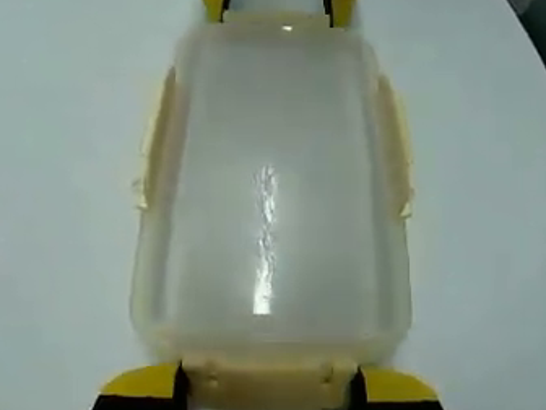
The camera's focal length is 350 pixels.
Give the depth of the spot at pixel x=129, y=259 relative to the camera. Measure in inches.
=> 5.3 in.
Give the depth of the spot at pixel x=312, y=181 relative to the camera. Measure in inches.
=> 5.8 in.
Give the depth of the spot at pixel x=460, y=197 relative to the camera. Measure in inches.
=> 5.9 in.
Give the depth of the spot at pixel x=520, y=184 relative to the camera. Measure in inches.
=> 6.0 in.
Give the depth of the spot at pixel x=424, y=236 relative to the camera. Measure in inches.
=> 5.6 in.
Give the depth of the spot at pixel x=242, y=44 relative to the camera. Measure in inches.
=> 7.0 in.
